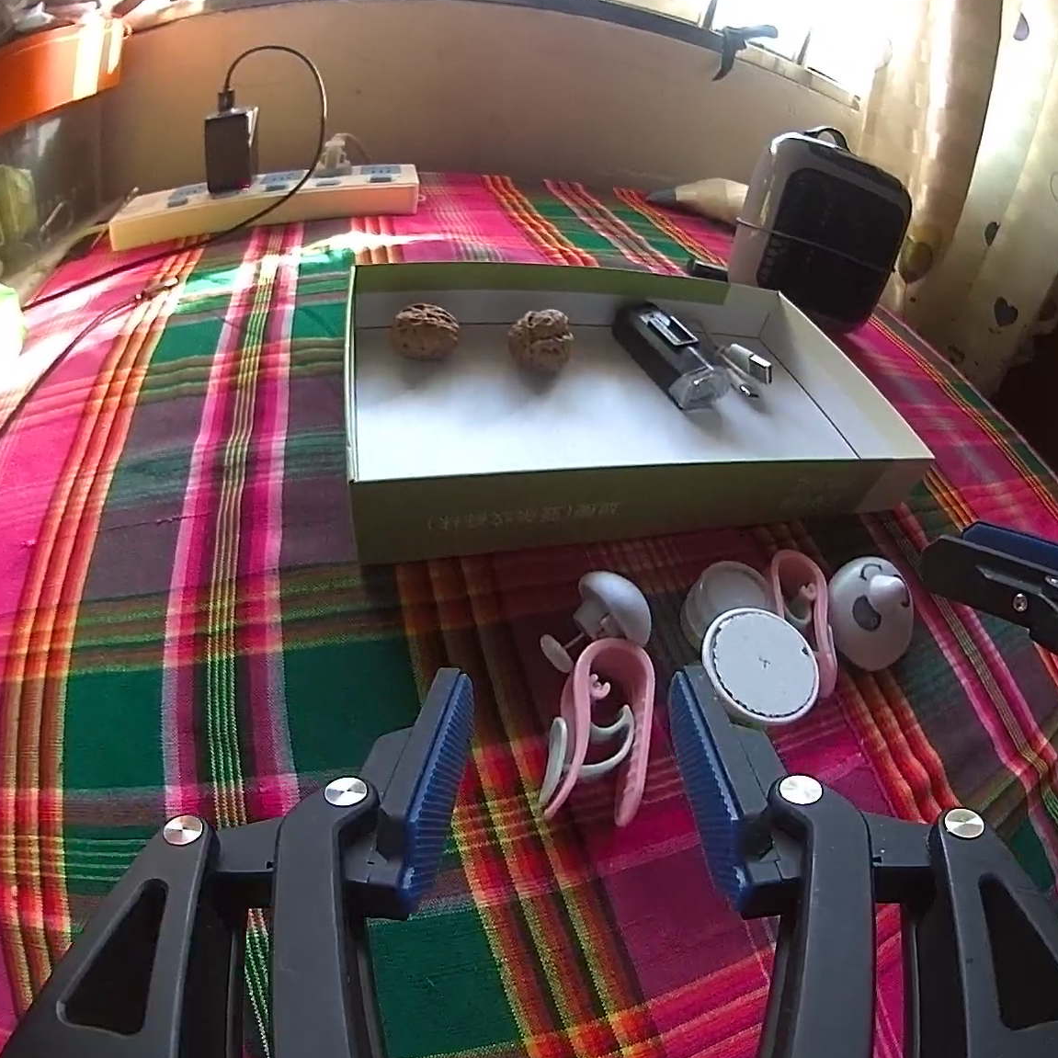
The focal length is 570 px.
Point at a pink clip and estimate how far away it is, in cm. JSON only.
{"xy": [617, 661], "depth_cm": 14.7}
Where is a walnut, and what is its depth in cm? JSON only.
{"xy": [540, 342], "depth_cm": 22.8}
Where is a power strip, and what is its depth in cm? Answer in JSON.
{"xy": [178, 213], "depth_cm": 29.5}
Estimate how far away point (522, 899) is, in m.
0.116
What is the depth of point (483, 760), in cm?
13.8
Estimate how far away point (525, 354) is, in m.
0.234
